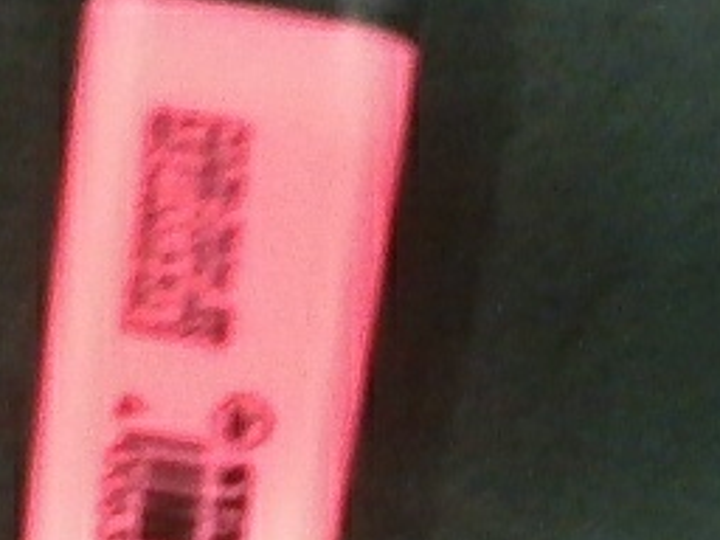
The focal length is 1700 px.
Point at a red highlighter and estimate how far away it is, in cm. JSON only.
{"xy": [246, 63], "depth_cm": 13.7}
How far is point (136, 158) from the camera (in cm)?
13.7
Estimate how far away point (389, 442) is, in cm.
15.1
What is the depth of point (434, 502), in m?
0.151
